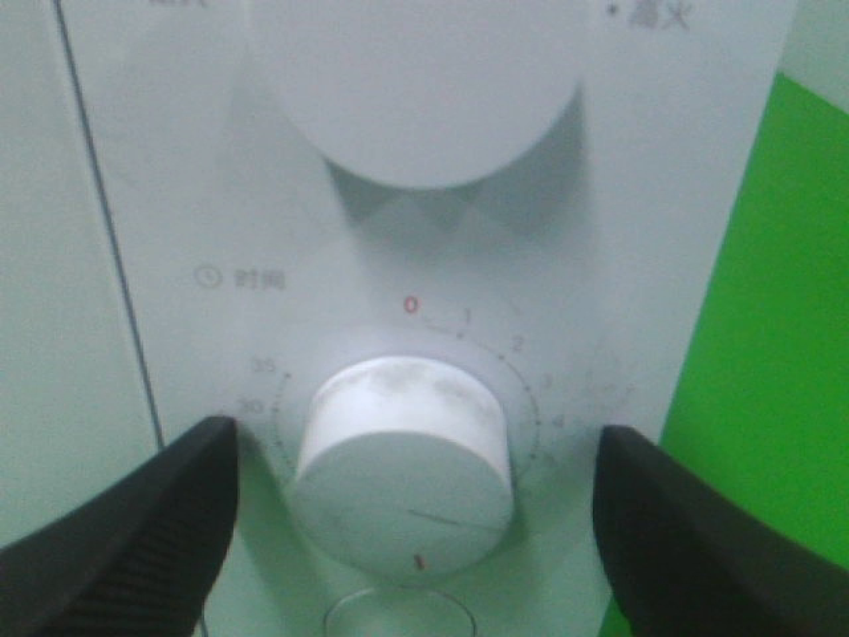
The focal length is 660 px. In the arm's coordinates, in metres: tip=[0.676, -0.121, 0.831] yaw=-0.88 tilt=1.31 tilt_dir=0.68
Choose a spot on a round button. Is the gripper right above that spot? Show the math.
Round button: at (399, 617)
Spot straight below the gripper: (426, 466)
Offset right in the image ≈ -0.003 m
Offset up in the image ≈ 0.001 m
Image right, in the arm's axes = (cos(yaw), sin(yaw)) = (cos(-0.88), sin(-0.88)) = (0.637, -0.771)
Image up, in the arm's axes = (-sin(yaw), cos(yaw)) = (0.771, 0.637)
Move = offset right × image right + offset up × image up = -0.003 × (0.637, -0.771) + 0.001 × (0.771, 0.637) = (-0.001, 0.003) m
New position = tip + move = (0.676, -0.121) + (-0.001, 0.003) = (0.675, -0.118) m
Distance to move = √((-0.001)² + 0.003²) = 0.003 m
Lined up (within 0.02 m)? 0.003 < 0.02, so yes
